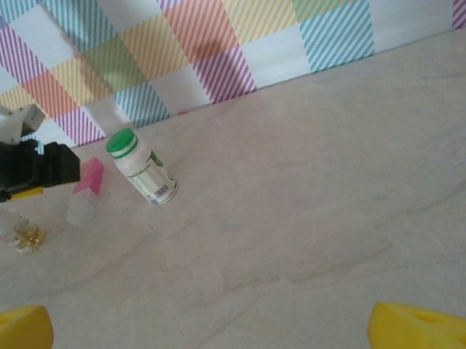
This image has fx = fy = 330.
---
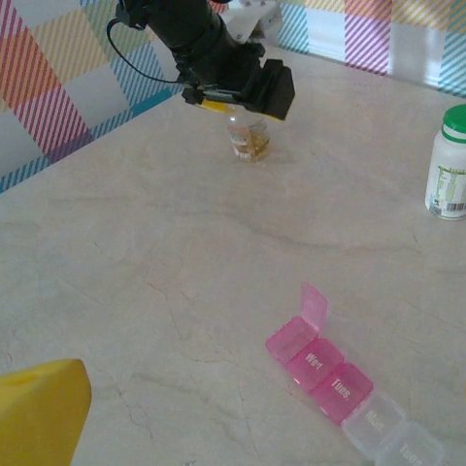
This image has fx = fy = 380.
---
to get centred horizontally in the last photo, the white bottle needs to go left.
